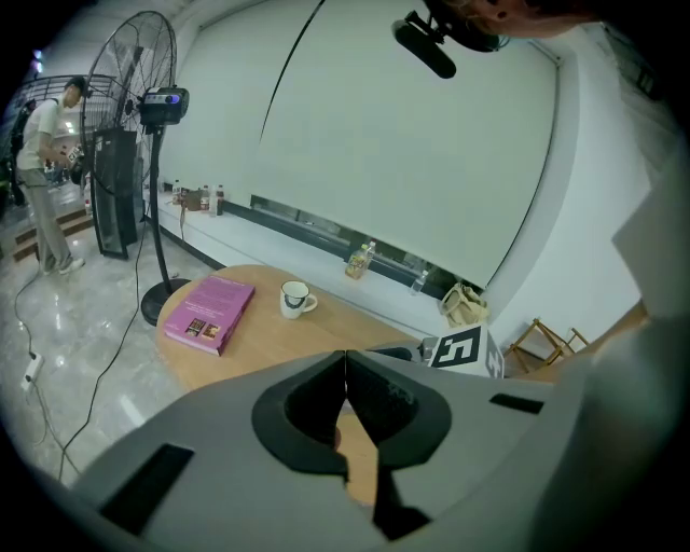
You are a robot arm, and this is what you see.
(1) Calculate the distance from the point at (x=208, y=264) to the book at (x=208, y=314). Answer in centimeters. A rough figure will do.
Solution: 115 centimeters
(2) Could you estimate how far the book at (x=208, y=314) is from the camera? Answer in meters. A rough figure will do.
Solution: 0.33 meters
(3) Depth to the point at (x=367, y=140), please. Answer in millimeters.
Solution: 707 millimeters
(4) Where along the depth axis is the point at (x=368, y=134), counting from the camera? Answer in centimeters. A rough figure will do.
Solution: 69 centimeters
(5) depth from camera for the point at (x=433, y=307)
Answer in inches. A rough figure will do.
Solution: 38 inches
